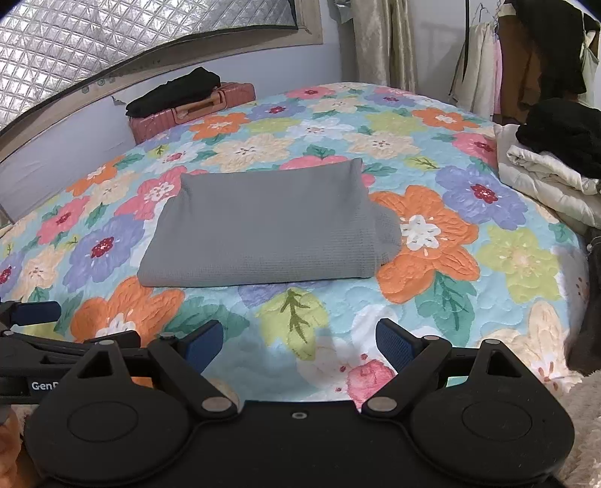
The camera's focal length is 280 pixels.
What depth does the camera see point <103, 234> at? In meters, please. 0.373 m from the camera.
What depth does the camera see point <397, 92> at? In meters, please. 0.748 m from the camera.
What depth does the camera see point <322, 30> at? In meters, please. 1.064 m from the camera.
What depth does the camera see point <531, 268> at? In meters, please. 0.240 m from the camera.
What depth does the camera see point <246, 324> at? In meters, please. 0.240 m from the camera.
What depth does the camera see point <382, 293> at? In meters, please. 0.249 m from the camera.
